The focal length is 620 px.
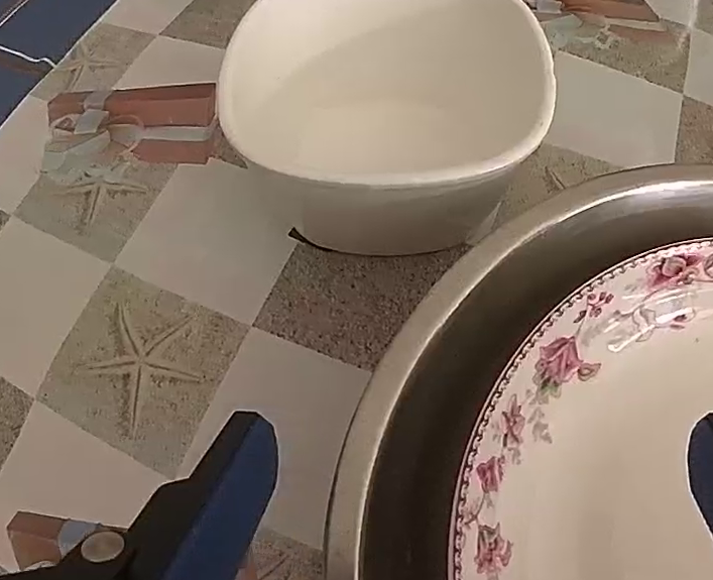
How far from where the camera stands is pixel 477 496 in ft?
0.437

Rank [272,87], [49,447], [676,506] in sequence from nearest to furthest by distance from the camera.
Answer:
[676,506] < [49,447] < [272,87]

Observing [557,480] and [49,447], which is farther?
[49,447]

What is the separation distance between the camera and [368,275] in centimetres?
22.6

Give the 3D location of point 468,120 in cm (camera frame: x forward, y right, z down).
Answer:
(25.4, 4.7, -7.2)

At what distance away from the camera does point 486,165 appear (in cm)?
16.8

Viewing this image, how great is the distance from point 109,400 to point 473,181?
0.146m

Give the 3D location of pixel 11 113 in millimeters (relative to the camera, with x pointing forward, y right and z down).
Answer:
(283, -188, -88)

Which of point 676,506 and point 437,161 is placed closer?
point 676,506

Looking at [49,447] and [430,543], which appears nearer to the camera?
[430,543]

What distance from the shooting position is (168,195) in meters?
0.249

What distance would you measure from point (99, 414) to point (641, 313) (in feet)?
0.599

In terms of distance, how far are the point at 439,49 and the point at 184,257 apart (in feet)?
0.431

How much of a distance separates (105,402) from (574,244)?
6.53 inches

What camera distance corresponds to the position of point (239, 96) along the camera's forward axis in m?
0.194

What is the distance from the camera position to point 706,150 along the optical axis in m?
0.245

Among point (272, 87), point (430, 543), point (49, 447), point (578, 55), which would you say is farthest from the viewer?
point (578, 55)

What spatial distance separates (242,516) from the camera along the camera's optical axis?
0.097m

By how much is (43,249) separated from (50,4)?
0.194 metres

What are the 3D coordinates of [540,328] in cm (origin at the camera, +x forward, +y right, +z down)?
(14.8, 4.5, 1.0)

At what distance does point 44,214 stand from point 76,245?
28 mm

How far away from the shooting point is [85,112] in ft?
0.909

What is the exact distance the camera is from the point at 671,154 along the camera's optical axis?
0.245 meters
